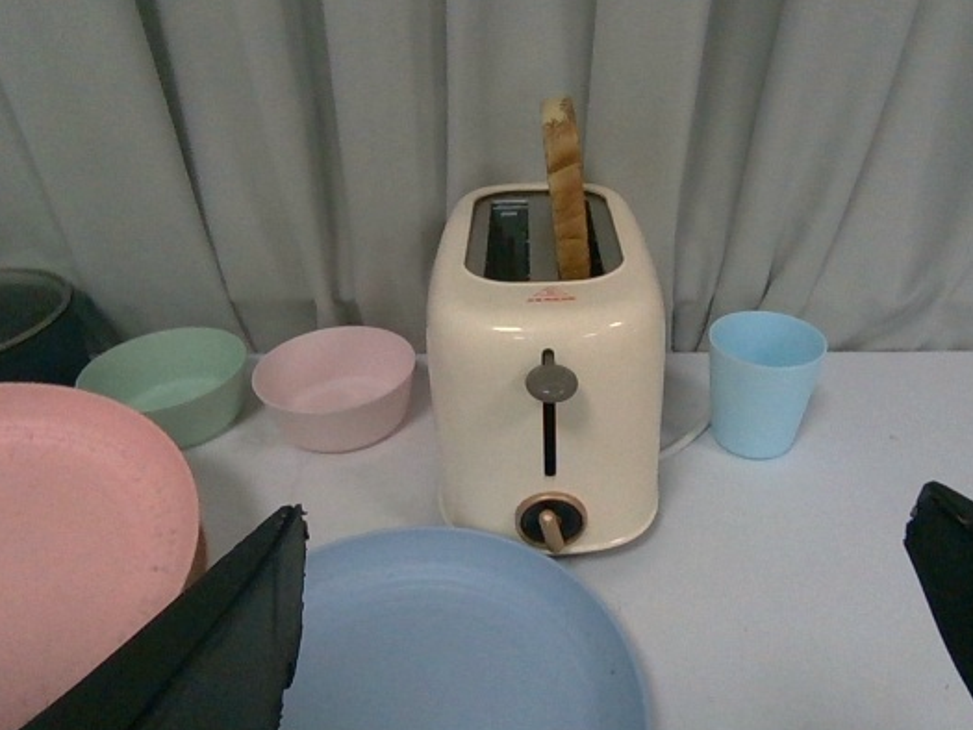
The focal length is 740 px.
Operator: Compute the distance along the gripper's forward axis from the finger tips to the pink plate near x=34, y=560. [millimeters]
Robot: around 205 mm
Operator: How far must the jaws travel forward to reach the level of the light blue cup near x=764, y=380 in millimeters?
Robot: around 319 mm
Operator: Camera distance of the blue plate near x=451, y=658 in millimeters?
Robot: around 372 mm
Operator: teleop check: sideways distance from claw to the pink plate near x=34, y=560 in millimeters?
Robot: left: 268 mm
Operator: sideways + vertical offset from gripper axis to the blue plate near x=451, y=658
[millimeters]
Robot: left: 42 mm / down: 255 mm
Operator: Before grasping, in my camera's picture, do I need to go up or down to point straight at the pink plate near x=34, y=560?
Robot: down
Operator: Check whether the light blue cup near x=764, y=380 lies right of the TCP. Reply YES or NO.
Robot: YES
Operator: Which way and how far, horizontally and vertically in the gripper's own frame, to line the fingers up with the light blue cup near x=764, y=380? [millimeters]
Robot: right: 147 mm / down: 185 mm
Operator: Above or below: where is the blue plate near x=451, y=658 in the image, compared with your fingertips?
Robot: below
